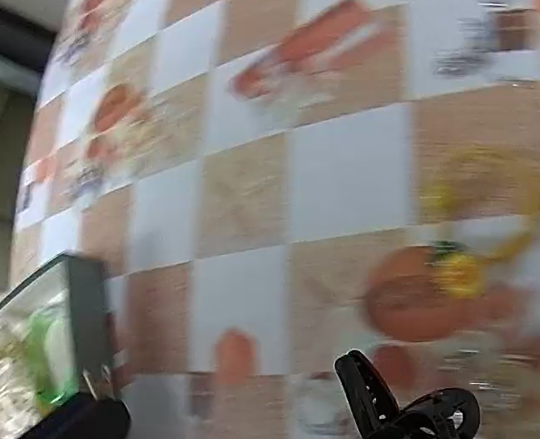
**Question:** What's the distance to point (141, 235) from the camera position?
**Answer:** 33.6 cm.

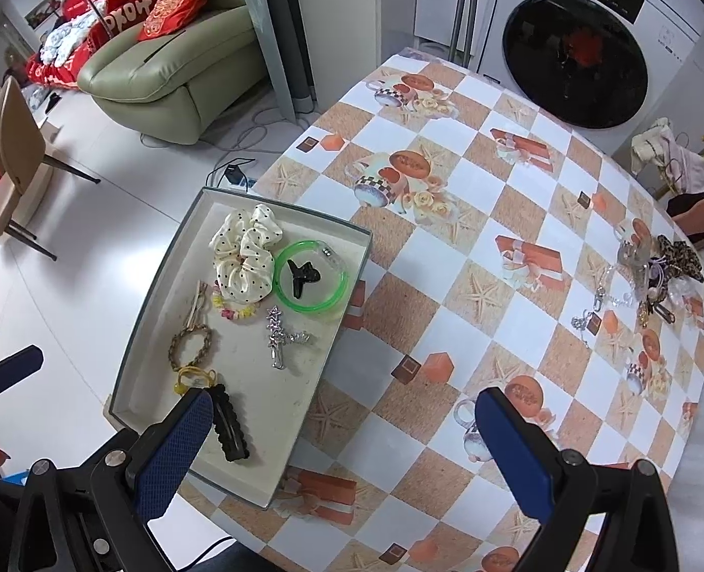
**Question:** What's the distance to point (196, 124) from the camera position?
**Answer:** 87.5 cm.

